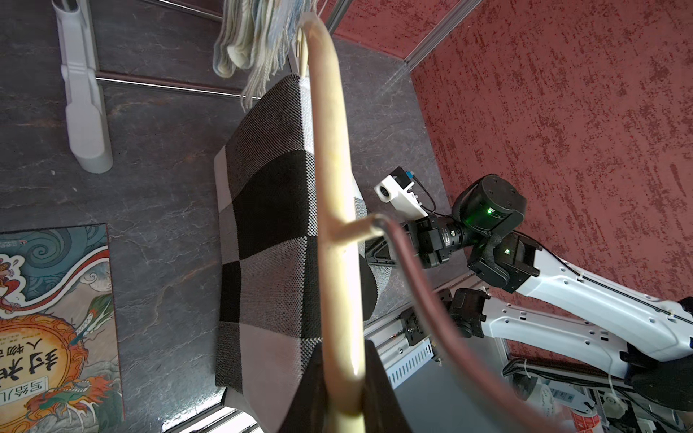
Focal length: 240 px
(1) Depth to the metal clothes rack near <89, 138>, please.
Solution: 30.7 cm
